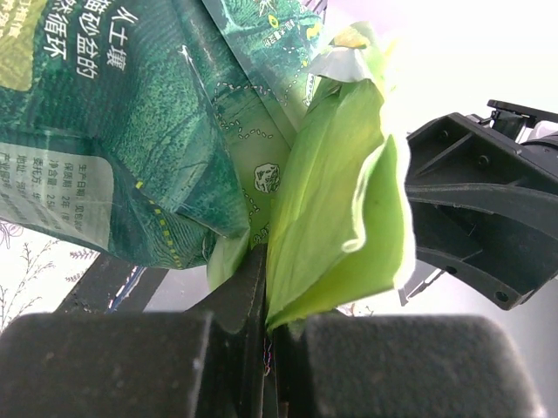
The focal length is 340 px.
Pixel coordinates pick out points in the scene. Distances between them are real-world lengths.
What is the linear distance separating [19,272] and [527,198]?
0.966ft

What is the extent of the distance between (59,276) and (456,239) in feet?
0.916

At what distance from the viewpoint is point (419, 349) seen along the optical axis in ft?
0.102

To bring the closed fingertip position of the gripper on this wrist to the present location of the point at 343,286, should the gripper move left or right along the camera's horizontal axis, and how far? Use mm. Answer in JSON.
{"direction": "right", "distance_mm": 17}

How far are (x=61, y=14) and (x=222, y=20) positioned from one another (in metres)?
0.046

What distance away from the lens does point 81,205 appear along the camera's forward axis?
4.09 inches

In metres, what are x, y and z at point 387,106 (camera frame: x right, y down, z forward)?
(0.029, -0.027, 0.086)

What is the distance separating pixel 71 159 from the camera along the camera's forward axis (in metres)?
0.097

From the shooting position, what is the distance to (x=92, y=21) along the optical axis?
87 millimetres

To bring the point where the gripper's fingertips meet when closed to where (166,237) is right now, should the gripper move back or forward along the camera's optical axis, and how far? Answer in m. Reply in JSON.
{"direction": "back", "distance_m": 0.039}

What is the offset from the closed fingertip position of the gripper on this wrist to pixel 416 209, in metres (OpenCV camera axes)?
(0.104, -0.020, 0.093)

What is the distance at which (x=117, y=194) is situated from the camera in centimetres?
10.5

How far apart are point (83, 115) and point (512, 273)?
0.241 m

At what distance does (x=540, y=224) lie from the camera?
174 millimetres

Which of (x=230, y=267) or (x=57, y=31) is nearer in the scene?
(x=57, y=31)

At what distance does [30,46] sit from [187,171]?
49 mm

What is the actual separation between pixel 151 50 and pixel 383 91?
64 mm

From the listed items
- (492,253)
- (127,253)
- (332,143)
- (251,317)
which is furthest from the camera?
(492,253)

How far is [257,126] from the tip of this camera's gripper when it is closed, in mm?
56

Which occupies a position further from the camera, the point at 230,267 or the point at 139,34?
the point at 230,267

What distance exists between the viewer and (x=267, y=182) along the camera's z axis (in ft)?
0.409

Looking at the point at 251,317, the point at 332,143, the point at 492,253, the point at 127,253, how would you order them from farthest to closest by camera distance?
the point at 492,253 → the point at 127,253 → the point at 332,143 → the point at 251,317

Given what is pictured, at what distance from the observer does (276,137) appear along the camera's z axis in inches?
4.92

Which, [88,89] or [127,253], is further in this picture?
[127,253]

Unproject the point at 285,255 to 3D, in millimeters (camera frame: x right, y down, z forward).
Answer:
(4, 12, 95)

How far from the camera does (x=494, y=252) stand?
0.713 feet

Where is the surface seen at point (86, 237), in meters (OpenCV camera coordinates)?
(-0.060, 0.008, 0.111)
